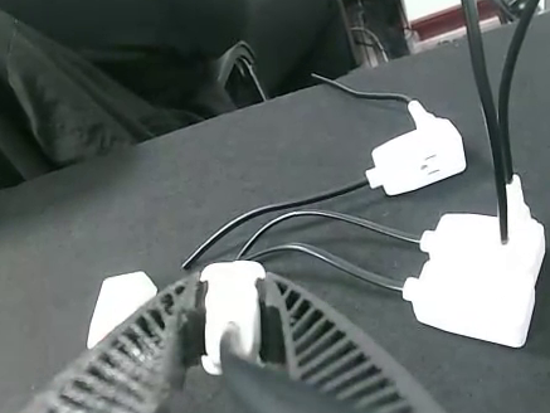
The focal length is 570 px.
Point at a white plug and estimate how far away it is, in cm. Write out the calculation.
Position in the image: (472, 291)
Edge pixels: (422, 240), (540, 267)
Apparent size = sqrt((540 - 422)^2 + (267 - 240)^2) = 121 px
Real size ≈ 5.4 cm
Distance from the camera = focal length * real size / apparent size = 570 * 5.4 / 121 = 25.4 cm
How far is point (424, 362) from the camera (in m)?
0.255
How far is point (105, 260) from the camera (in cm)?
39.3
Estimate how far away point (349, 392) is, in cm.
9.3
